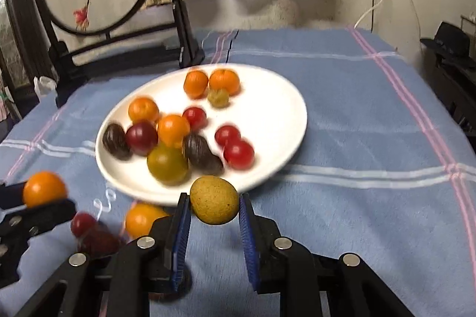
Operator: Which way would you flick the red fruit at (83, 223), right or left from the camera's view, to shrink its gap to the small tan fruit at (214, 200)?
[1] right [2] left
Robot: [1]
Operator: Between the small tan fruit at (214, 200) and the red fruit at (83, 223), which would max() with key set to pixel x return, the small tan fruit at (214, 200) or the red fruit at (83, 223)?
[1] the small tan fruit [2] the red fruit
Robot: [1]
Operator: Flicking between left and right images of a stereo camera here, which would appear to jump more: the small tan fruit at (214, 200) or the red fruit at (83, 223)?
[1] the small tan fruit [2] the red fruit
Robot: [1]
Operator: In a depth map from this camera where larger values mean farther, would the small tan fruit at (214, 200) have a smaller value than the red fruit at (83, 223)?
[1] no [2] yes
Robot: [2]
